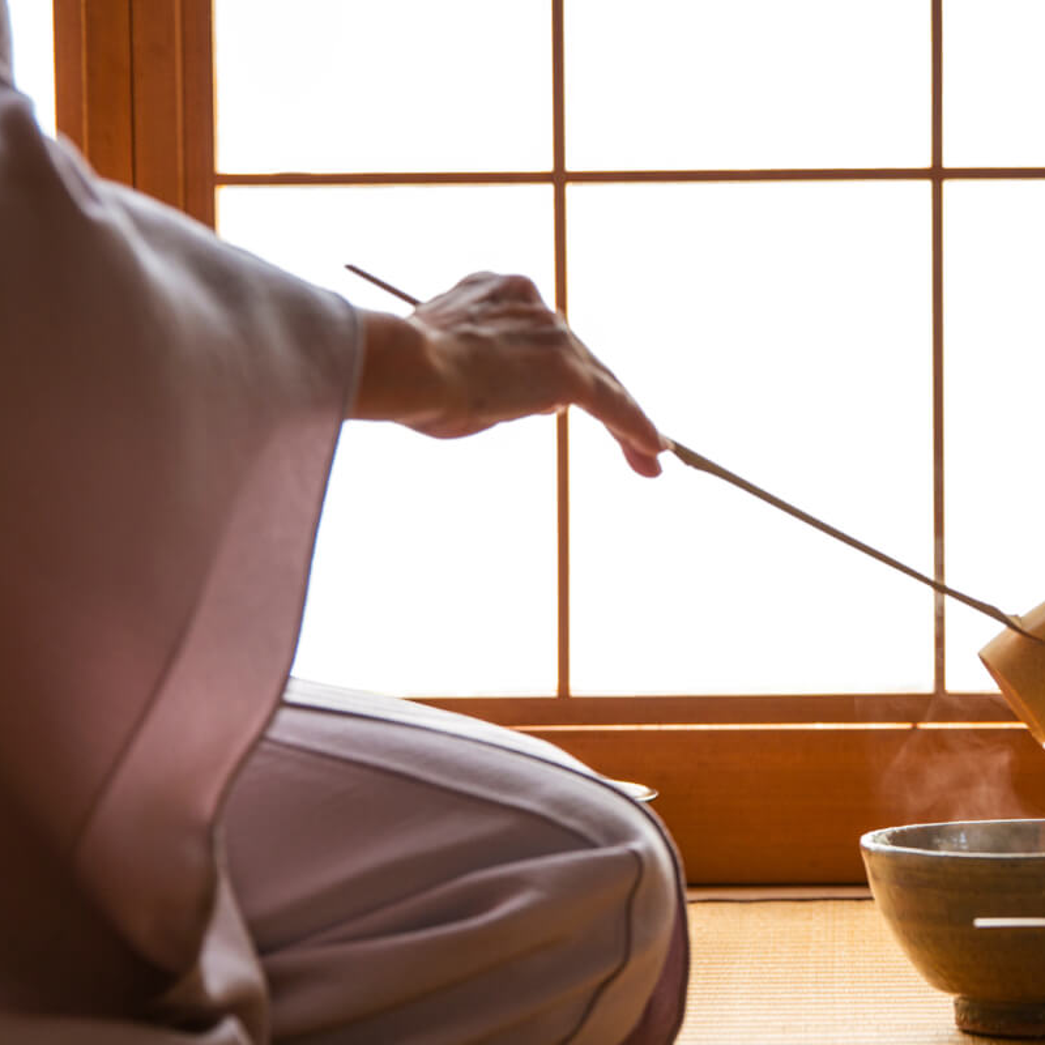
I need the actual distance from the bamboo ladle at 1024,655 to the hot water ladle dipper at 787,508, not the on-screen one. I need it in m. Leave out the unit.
0.15
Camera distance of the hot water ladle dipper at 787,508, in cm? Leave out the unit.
131
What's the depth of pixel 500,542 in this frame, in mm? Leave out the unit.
1760
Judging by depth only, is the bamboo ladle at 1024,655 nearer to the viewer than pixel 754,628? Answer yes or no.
yes
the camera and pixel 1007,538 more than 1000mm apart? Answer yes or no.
yes
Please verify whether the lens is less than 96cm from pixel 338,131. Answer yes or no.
no
